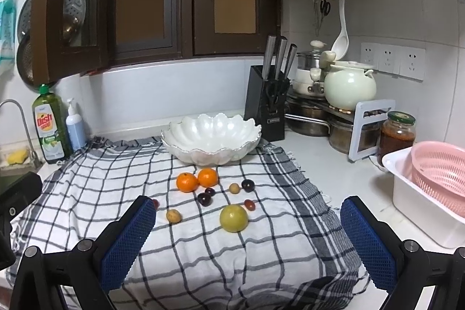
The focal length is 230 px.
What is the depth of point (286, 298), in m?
0.229
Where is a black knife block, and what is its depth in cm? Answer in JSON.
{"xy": [266, 96], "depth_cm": 66.8}
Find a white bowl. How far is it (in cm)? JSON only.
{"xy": [219, 139], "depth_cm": 71.7}
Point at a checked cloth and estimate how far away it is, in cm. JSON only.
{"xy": [201, 286], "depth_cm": 27.5}
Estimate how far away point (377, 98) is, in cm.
66.4
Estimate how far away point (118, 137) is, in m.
0.699
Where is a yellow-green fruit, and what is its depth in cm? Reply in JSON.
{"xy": [233, 219], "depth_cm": 35.3}
